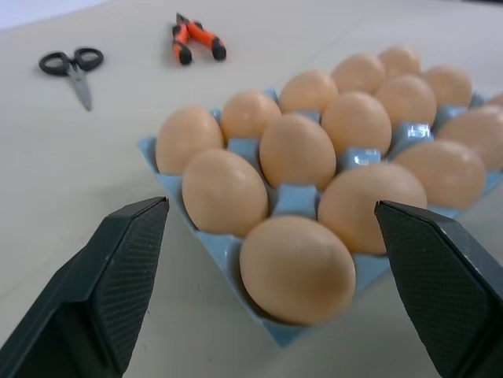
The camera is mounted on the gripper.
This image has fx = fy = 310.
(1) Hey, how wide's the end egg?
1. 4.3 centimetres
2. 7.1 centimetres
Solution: 1
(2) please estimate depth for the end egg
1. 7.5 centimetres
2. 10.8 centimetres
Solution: 2
